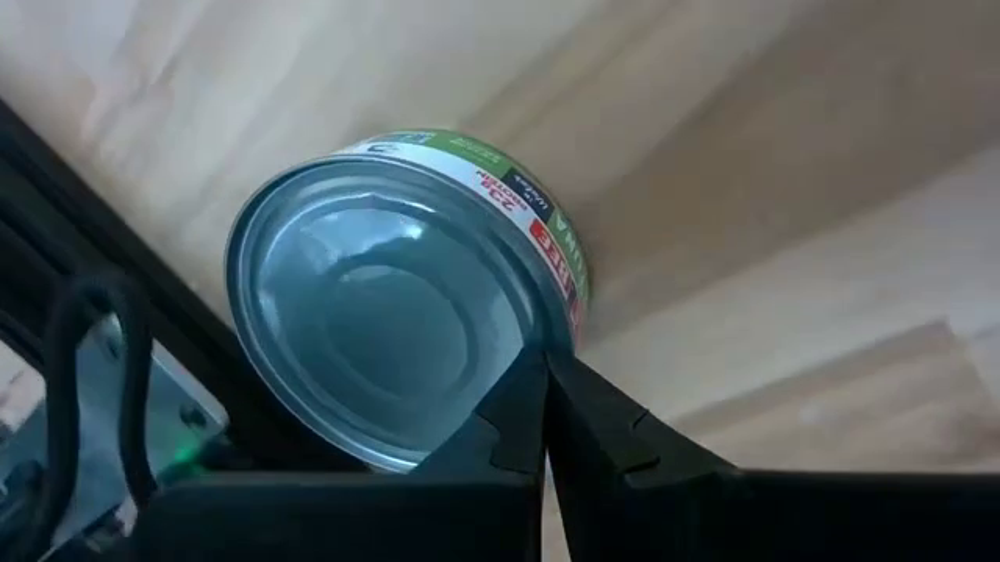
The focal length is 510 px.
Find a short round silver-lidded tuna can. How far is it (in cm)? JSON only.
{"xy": [408, 264], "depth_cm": 11.0}
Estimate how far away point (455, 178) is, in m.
0.098
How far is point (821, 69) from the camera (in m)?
0.094
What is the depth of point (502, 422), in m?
0.071
